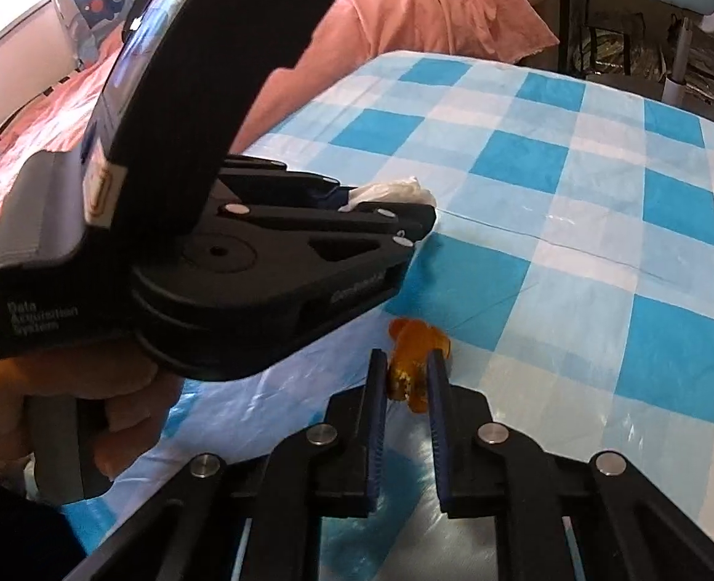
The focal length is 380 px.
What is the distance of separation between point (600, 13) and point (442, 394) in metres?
1.660

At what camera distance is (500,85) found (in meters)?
0.278

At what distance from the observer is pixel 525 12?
0.507 m

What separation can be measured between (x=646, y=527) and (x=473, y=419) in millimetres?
51

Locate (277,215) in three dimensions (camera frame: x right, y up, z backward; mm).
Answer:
(-22, 20, -99)

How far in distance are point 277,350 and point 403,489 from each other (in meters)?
0.087

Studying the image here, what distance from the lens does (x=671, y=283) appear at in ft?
0.466

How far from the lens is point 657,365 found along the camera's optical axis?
4.88 inches

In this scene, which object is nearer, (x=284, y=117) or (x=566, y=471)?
(x=566, y=471)

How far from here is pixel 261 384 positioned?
0.556 feet

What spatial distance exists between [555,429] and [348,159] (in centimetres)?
21.3

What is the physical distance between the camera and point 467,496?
0.214ft

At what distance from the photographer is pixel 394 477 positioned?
133 millimetres

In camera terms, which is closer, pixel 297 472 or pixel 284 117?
pixel 297 472

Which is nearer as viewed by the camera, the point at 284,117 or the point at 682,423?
the point at 682,423

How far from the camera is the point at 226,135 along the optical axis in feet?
0.205

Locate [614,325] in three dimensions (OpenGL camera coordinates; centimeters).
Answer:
(11.4, -1.7, -14.1)

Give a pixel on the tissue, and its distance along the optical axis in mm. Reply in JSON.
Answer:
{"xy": [389, 192], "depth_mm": 166}
